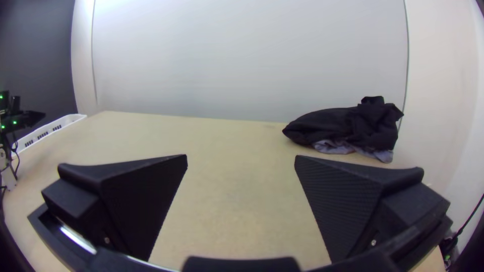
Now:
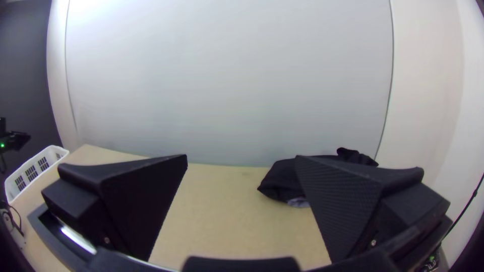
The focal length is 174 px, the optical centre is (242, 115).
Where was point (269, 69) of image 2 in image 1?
[293, 31]
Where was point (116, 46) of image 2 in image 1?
[146, 15]
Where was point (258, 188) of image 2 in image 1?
[283, 130]
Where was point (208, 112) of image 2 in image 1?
[233, 71]
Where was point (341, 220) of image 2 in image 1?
on the gripper
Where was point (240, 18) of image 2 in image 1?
out of view
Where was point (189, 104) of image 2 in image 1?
[215, 64]
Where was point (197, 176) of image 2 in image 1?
[219, 126]
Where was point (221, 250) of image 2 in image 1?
[239, 185]
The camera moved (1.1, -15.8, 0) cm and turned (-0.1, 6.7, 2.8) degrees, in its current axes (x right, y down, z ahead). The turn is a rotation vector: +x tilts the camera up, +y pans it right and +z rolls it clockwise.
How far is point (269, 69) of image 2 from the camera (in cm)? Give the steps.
Match in image 1: (293, 31)
Lens distortion: too large to triangulate
Estimated depth: about 58.3 cm
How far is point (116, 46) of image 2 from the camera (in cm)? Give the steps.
Match in image 1: (146, 15)
Lens distortion: too large to triangulate
Estimated depth: about 61.0 cm
